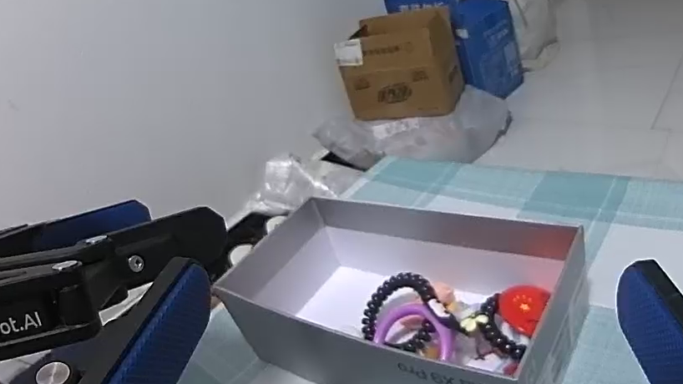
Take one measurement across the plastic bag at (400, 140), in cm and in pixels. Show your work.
Physical size ≈ 45.5 cm
Edges: (337, 155), (510, 115)
Apparent size = √((510 − 337)² + (155 − 115)²) = 178 px
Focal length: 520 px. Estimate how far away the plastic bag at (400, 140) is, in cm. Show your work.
Distance = focal length × physical size / apparent size = 520 × 45.5 / 178 = 132.9 cm
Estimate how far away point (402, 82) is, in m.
1.238
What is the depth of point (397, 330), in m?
0.289
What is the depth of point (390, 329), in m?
0.291
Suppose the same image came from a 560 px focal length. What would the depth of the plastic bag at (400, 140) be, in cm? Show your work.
Distance = focal length × physical size / apparent size = 560 × 45.5 / 178 = 143.1 cm
